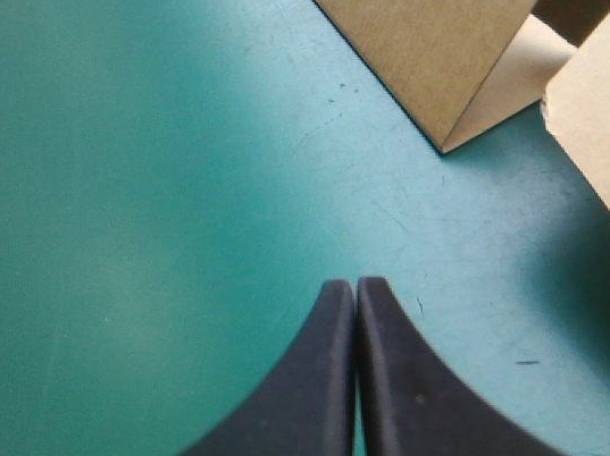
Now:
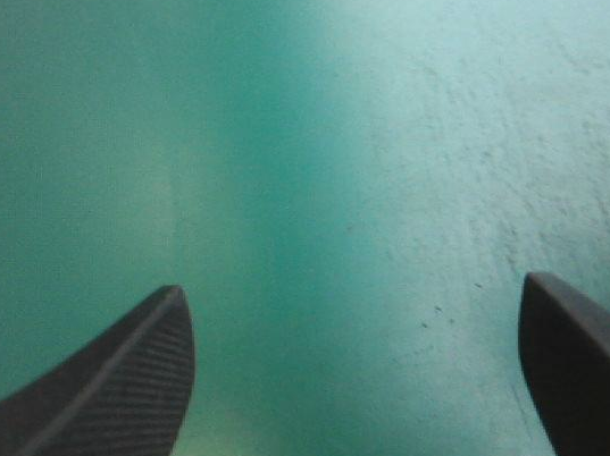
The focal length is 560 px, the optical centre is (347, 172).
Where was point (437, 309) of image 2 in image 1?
[343, 84]
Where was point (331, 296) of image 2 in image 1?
[237, 103]
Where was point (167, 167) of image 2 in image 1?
[55, 48]
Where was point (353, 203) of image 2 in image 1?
[248, 29]
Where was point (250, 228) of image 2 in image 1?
[147, 73]
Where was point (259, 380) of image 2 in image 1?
[173, 188]
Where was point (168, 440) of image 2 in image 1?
on the gripper
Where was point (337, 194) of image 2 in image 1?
[231, 26]
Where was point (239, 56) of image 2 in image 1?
out of view
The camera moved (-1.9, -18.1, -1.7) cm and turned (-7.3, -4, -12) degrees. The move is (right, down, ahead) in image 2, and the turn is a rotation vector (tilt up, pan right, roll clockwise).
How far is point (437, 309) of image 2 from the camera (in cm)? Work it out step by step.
Match in image 1: (343, 84)
Lens distortion: small
With the camera's turn undone = (343, 84) rotated by (7.3, 4, 12) degrees = (409, 14)
Parallax in y = 14 - 309 = -295 px
Pixels from centre = 14 - 172 = -158 px
Depth = (focal length · move down - pixels from centre · move ahead) / parallax = (560 · (-18.1) - (-158) · (-1.7)) / (-295) = (-10136 - 268.6) / (-295) = -10404.6 / (-295) = 35.3 cm
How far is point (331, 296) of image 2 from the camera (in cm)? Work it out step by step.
Match in image 1: (237, 103)
Lens distortion: small
With the camera's turn undone = (237, 103) rotated by (7.3, 4, 12) degrees = (299, 13)
Parallax in y = 13 - 296 = -283 px
Pixels from centre = 13 - 172 = -159 px
Depth = (focal length · move down - pixels from centre · move ahead) / parallax = (560 · (-18.1) - (-159) · (-1.7)) / (-283) = (-10136 - 270.3) / (-283) = -10406.3 / (-283) = 36.8 cm
